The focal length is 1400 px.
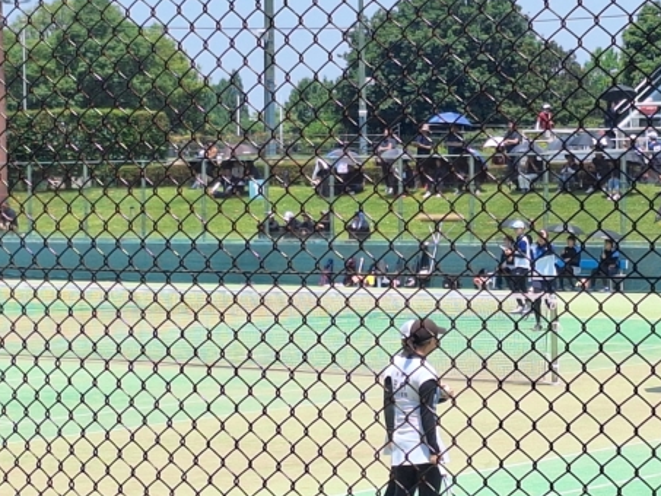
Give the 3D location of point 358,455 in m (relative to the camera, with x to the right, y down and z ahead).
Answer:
(0.28, 2.07, 13.99)

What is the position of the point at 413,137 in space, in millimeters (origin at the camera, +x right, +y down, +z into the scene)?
(258, -342, 4336)

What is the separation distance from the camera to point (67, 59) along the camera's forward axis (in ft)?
18.2

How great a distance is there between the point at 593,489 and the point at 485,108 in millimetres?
8209

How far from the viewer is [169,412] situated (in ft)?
56.5

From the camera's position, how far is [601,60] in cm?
417

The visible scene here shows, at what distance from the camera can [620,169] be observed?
4.48m

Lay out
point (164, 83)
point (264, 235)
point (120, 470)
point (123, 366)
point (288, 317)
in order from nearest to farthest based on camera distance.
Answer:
point (264, 235) → point (164, 83) → point (120, 470) → point (123, 366) → point (288, 317)

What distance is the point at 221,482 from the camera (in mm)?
12641

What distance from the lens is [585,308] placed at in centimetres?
2999

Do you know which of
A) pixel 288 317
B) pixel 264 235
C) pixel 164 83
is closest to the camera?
pixel 264 235

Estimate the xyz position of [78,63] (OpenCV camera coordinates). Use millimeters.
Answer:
(-951, -696, 5303)

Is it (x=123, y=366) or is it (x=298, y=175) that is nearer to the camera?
(x=298, y=175)

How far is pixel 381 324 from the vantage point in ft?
81.8

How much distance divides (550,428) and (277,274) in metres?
11.4

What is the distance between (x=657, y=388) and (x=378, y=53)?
14.5 metres

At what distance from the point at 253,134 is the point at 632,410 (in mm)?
12504

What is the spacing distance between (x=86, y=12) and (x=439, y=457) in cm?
317

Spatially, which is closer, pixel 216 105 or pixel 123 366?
pixel 216 105

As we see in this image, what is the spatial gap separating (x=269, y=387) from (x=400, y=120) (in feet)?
49.5

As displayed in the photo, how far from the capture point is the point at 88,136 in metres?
5.24

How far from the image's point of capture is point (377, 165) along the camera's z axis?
5.00m

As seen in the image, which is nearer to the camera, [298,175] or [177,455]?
[298,175]
